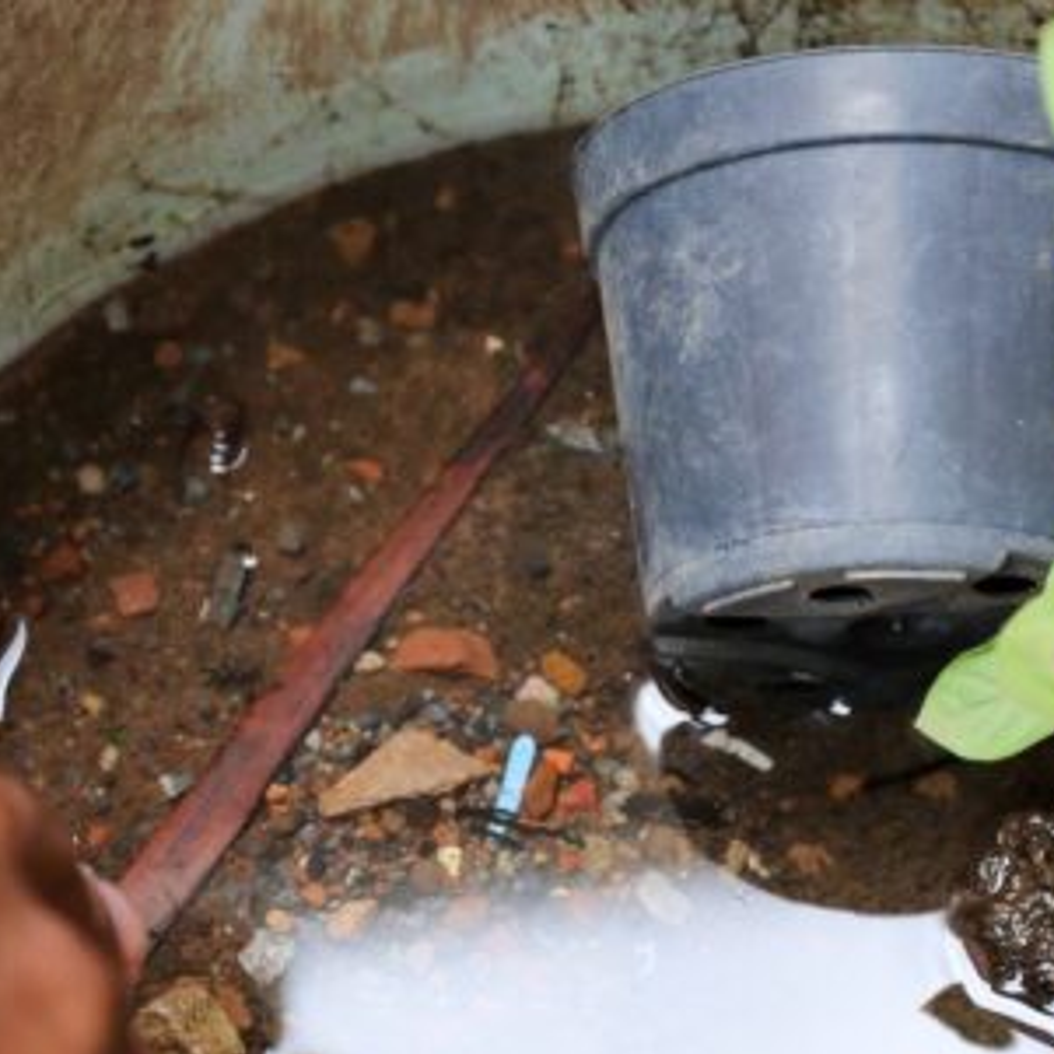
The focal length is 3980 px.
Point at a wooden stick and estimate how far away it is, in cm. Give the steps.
Pixel: (341, 639)
Opposite edges: (138, 919), (593, 295)
Span in pixels = √((593 − 138)² + (919 − 295)²) = 772 px
Real span ≈ 10.7 cm
Distance = focal length × real span / span in pixels = 3980 × 10.7 / 772 = 55.2 cm
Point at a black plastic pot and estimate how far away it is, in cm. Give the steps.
Pixel: (842, 351)
Opposite edges: (842, 50), (842, 667)
Span in pixels = 667 − 50 = 617 px
Real span ≈ 8.0 cm
Distance = focal length × real span / span in pixels = 3980 × 8.0 / 617 = 51.6 cm
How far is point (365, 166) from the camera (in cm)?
59.4
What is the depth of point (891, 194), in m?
0.512
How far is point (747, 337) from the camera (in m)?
0.518
